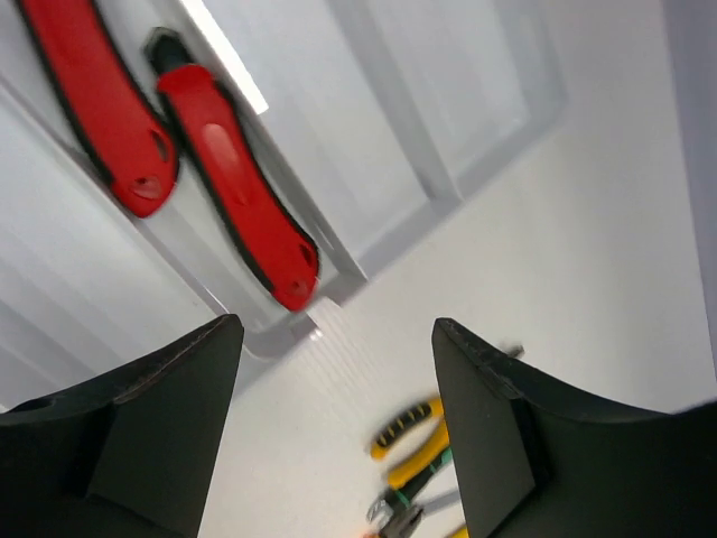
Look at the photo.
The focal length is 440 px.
> How far away from the viewer does the red-handled cutter at pixel x=236, y=185 sit? Give it in centimeters. Digits only. It may not be in the frame, in which case answer "absent".
24
> For this image, determine the depth of the point at x=87, y=299. Give it in centimeters. Digits only.
24
> Range to the point at x=286, y=499? Give it in centimeters. Digits only.
34
